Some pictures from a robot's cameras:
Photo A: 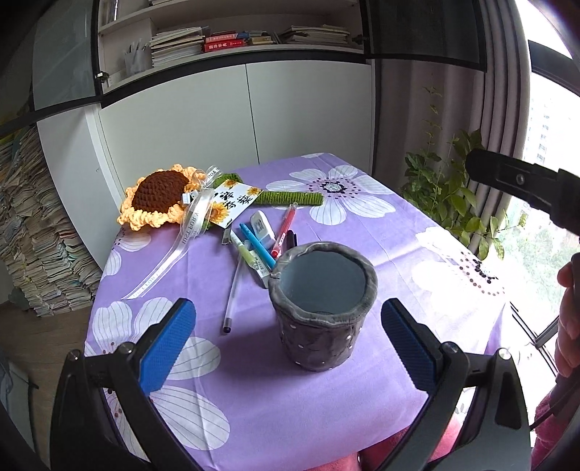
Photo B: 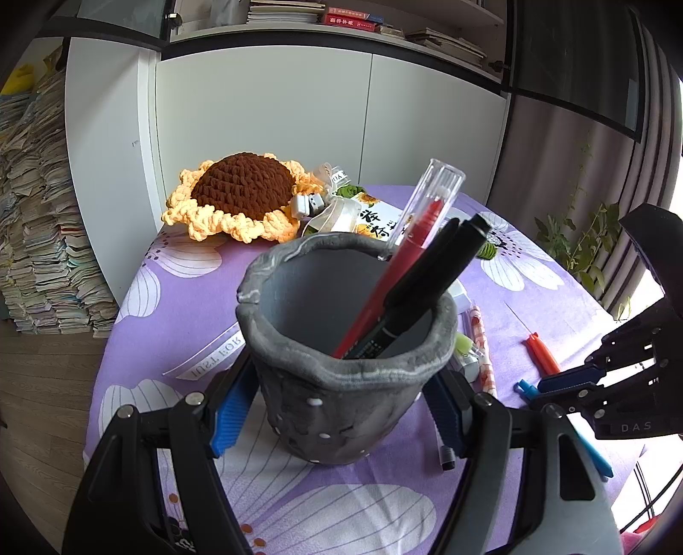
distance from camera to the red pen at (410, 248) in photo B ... 0.089 metres
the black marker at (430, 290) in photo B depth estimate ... 0.078 metres
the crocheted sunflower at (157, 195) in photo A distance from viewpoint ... 0.359 metres
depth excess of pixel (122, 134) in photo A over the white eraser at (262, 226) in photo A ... 0.190 metres
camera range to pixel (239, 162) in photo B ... 0.263 metres
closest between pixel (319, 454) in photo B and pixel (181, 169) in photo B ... pixel (319, 454) in photo B
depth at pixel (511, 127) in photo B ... 0.703 metres
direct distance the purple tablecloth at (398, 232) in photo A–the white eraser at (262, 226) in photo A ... 0.213 metres
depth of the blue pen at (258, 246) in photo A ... 0.300 metres
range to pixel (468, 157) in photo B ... 0.735 metres
